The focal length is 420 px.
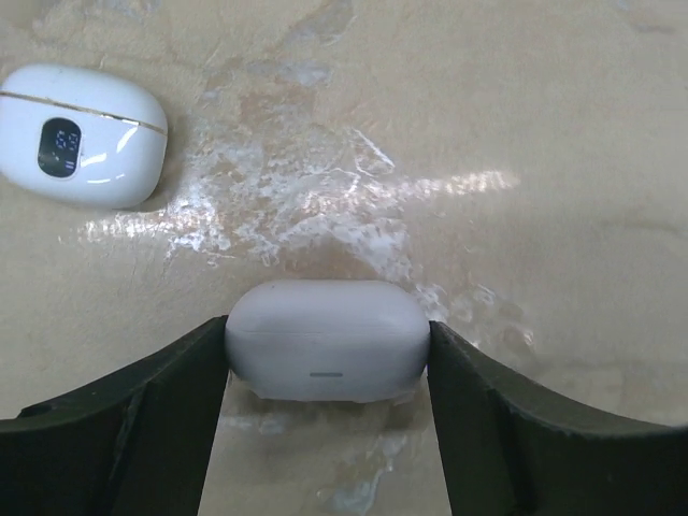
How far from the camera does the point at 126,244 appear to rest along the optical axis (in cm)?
15.9

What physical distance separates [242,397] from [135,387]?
8.5cm

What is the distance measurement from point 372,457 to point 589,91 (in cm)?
17.0

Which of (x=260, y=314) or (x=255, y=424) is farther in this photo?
(x=255, y=424)

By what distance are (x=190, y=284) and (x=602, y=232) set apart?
6.50 inches

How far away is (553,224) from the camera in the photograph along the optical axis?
16.8 cm

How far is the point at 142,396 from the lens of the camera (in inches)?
3.14

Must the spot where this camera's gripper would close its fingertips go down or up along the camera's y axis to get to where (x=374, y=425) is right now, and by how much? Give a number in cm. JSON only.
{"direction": "down", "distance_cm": 4.1}

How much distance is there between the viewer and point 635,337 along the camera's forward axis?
0.171 metres

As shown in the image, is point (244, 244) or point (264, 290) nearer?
point (264, 290)

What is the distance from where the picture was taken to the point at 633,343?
171 mm

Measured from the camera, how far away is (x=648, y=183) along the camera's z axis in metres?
0.169

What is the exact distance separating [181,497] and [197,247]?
9.0cm

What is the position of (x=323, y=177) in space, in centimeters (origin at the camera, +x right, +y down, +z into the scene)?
(-1.1, -3.2, 16.2)

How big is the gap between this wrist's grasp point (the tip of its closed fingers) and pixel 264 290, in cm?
2.8

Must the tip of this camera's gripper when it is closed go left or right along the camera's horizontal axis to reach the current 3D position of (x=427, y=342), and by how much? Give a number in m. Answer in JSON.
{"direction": "right", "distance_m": 0.031}

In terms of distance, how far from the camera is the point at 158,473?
0.085 m

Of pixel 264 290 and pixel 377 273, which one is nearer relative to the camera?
pixel 264 290

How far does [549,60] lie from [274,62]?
109 millimetres

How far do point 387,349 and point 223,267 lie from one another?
7.4 centimetres

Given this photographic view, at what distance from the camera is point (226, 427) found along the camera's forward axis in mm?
163

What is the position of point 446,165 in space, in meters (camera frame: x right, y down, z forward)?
(0.038, -0.038, 0.164)

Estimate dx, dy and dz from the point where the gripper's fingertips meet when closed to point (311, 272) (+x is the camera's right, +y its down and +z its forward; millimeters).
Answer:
(-7, -20, 15)

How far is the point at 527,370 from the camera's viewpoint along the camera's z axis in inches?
6.65

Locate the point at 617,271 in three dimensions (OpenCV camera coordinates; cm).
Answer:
(10.9, 0.4, 17.0)
